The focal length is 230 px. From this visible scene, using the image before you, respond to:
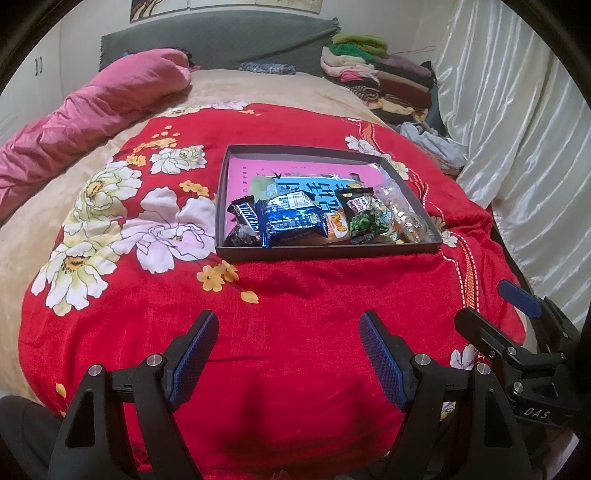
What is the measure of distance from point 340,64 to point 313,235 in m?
1.771

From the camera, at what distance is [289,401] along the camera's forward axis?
0.541ft

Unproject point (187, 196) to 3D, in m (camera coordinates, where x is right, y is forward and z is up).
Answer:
(-0.134, 0.270, 0.074)

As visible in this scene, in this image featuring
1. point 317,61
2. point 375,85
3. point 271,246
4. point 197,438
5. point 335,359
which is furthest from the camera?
point 317,61

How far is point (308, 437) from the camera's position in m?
0.146

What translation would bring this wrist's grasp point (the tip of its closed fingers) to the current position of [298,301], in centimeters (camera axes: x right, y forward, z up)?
(0.8, 9.9, -1.5)

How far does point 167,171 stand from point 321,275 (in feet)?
0.882

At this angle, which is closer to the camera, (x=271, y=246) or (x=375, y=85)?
(x=271, y=246)

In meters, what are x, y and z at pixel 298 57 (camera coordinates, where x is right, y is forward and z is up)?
(0.061, 1.408, 1.665)

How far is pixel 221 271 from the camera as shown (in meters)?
0.220

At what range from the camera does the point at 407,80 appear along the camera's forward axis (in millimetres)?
1246

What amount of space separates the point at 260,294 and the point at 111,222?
0.237m

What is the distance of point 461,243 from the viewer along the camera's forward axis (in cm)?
32.0

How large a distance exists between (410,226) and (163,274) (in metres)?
0.299

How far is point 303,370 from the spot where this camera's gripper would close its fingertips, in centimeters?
8.8

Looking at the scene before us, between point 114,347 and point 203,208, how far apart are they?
196 mm

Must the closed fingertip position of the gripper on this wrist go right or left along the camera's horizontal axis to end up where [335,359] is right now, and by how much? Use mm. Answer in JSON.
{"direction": "right", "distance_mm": 42}

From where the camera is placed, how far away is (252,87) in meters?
0.827

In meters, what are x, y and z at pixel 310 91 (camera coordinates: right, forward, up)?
(0.095, 0.909, 0.788)

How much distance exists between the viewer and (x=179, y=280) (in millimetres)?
201

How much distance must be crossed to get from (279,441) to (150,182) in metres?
0.353

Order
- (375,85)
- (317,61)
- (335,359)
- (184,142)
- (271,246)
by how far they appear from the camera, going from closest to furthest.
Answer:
1. (335,359)
2. (271,246)
3. (184,142)
4. (375,85)
5. (317,61)

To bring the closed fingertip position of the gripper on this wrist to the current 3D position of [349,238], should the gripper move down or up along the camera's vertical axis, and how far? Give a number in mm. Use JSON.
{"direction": "up", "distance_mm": 51}

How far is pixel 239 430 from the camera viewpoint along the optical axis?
142 millimetres

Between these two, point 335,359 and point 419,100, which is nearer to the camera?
point 335,359

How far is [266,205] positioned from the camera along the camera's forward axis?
23.3cm

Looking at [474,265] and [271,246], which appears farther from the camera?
[474,265]
